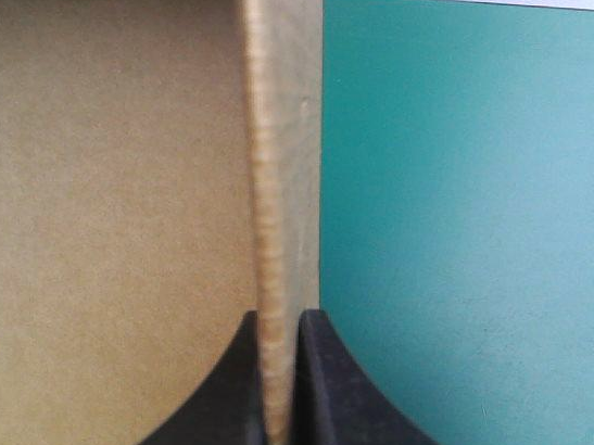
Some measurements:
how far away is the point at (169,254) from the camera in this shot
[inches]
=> 7.7
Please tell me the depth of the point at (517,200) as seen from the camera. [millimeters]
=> 439
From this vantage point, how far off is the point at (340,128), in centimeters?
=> 51.9
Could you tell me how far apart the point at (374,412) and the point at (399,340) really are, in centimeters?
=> 35.7
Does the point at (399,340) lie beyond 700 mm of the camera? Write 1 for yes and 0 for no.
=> 0
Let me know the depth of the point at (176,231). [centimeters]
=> 19.4
